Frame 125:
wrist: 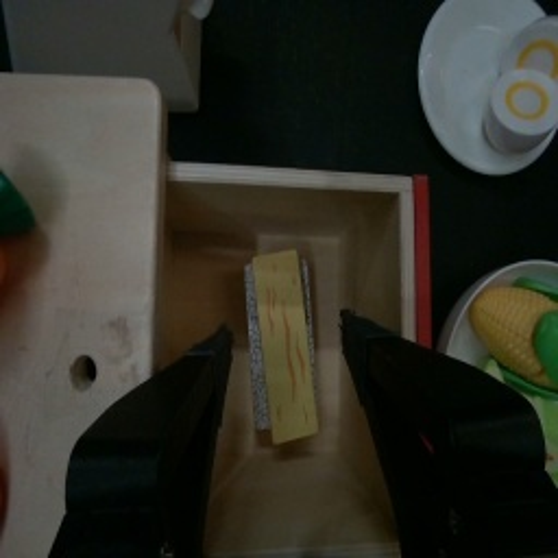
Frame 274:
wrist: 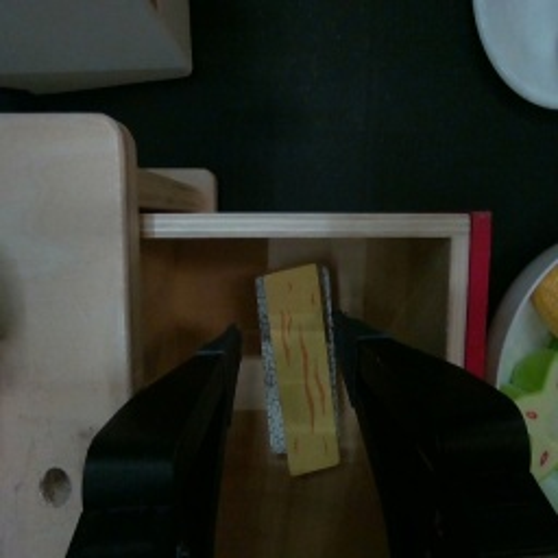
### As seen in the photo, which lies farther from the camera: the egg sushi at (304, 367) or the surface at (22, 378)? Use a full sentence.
Between the egg sushi at (304, 367) and the surface at (22, 378), the one lying at greater depth is the egg sushi at (304, 367).

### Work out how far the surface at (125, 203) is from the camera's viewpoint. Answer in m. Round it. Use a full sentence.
From the look of it, the surface at (125, 203) is 0.09 meters from the camera.

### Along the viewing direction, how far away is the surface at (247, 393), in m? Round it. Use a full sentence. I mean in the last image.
The surface at (247, 393) lies at roughly 0.19 meters from the camera.

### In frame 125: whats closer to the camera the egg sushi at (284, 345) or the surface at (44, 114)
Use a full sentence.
Between the egg sushi at (284, 345) and the surface at (44, 114), the one more in the foreground is the surface at (44, 114).

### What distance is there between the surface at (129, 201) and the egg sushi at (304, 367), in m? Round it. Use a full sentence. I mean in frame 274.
The real-world distance between the surface at (129, 201) and the egg sushi at (304, 367) is approximately 0.09 meters.

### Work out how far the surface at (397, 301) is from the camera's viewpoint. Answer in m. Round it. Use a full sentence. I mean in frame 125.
The estimated depth of the surface at (397, 301) from the camera is 0.14 meters.

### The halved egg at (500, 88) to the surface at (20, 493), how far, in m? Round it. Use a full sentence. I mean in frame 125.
The straight-line distance between the halved egg at (500, 88) and the surface at (20, 493) is 0.29 meters.

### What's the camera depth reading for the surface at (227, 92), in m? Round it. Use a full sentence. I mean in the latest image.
The range from the camera to the surface at (227, 92) is 0.19 meters.

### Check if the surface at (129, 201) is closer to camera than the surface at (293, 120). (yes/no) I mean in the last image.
Yes.

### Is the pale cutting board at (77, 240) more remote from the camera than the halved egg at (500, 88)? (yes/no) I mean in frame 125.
No.

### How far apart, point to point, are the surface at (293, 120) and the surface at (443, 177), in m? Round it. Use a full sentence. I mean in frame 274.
The straight-line distance between the surface at (293, 120) and the surface at (443, 177) is 0.09 meters.

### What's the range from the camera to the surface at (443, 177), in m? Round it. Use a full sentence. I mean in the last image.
The surface at (443, 177) has a depth from the camera of 0.19 meters.

